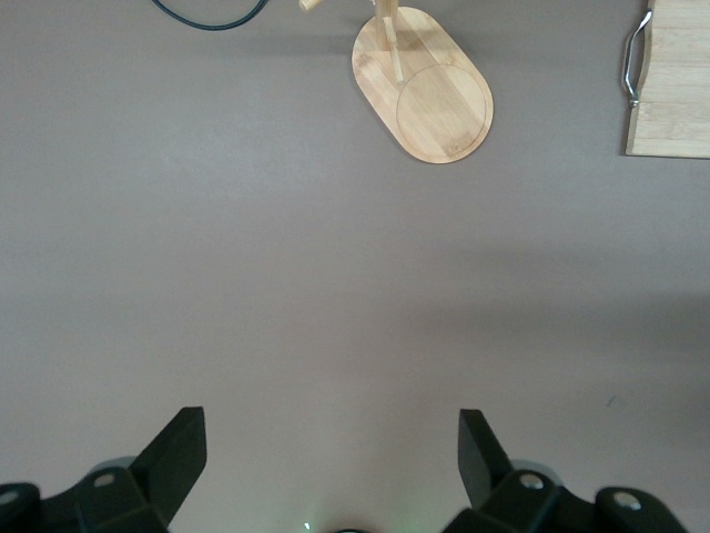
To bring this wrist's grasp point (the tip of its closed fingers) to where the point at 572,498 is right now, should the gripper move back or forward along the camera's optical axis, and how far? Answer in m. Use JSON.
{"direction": "back", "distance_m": 0.056}

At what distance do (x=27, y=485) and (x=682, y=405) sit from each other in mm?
795

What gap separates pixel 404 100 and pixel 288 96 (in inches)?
6.24

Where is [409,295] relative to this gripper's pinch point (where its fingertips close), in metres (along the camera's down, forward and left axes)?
(-0.026, 0.467, -0.086)

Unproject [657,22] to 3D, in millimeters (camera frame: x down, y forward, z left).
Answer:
(-313, 538, -376)

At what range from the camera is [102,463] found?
27.68 inches

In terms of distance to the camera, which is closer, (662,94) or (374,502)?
(662,94)

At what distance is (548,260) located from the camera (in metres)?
0.613

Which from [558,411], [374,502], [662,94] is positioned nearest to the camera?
[662,94]

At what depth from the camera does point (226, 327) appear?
2.141 feet

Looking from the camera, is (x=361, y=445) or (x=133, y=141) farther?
(x=361, y=445)

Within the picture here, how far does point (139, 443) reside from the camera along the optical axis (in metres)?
0.694

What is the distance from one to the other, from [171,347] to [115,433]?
18.3 cm

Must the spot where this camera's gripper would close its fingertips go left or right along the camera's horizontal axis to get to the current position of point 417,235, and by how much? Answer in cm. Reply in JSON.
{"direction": "right", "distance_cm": 9.5}

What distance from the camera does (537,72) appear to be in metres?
0.570

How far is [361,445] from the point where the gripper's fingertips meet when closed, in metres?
0.555

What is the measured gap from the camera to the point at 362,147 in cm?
59.8

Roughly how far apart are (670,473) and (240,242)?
0.745 metres

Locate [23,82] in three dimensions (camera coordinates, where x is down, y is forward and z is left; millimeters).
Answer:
(-267, 604, 473)

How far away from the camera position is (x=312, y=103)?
0.591 meters

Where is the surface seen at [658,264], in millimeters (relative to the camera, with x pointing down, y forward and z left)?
(-9, 606, -427)

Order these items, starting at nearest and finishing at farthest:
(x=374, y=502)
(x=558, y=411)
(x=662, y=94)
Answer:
1. (x=662, y=94)
2. (x=558, y=411)
3. (x=374, y=502)

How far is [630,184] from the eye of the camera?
1.934 ft

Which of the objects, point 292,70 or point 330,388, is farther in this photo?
point 330,388

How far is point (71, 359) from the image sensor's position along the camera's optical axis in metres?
0.674

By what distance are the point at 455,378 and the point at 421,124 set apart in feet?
1.216

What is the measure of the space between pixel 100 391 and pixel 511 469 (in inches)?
29.03
